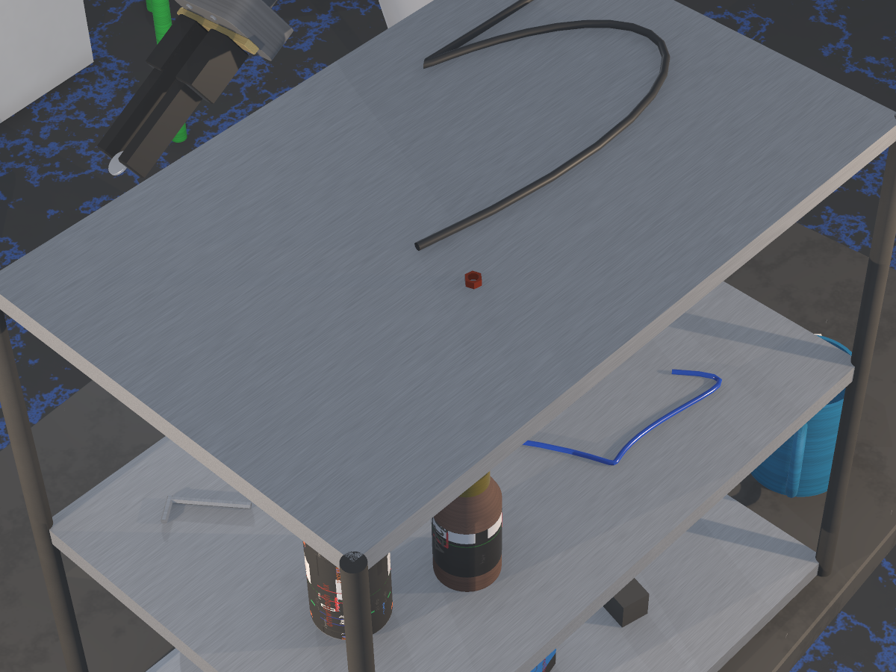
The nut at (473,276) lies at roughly 1.18 m from the camera.
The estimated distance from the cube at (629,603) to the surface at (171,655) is 0.35 m.
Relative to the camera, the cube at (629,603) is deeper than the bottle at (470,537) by 0.28 m.
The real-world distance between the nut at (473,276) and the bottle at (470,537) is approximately 0.18 m.
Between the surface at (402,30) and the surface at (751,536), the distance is 0.53 m.
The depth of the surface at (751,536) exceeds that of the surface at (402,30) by 0.26 m.
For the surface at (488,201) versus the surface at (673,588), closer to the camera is the surface at (488,201).
